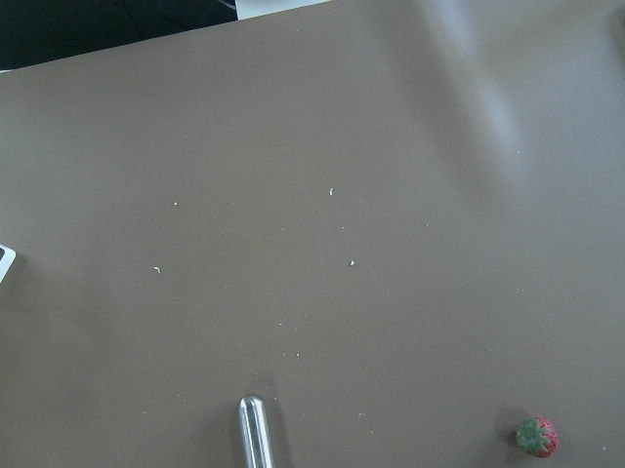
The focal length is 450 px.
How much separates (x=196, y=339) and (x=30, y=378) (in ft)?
0.474

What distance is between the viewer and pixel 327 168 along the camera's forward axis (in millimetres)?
440

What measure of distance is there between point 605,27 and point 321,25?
30.7 centimetres

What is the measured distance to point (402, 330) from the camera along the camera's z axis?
0.412m

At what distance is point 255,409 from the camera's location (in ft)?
1.243

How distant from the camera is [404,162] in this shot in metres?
0.445

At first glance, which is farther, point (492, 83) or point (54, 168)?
point (492, 83)

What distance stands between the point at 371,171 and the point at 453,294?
0.140 m

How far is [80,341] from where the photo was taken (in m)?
0.398

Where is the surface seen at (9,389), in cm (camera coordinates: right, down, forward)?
(-26.1, 13.2, 38.8)

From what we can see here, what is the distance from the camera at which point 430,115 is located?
456 mm

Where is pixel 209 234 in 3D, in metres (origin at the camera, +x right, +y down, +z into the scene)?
(-0.096, -0.002, 0.422)

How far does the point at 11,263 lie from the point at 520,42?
21.53 inches

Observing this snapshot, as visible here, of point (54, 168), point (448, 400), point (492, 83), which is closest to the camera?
point (448, 400)

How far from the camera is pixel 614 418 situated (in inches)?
15.85

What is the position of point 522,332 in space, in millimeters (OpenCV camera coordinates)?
(192, 88, 415)

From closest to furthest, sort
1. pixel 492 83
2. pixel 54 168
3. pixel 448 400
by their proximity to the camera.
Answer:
pixel 448 400, pixel 54 168, pixel 492 83

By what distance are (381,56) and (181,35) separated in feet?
0.675

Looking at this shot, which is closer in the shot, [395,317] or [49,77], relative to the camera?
[395,317]

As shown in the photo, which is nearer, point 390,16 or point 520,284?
point 520,284

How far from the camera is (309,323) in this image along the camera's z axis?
1.343 ft

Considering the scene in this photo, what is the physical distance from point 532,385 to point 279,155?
314 mm

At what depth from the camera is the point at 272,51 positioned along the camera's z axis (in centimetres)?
46.3
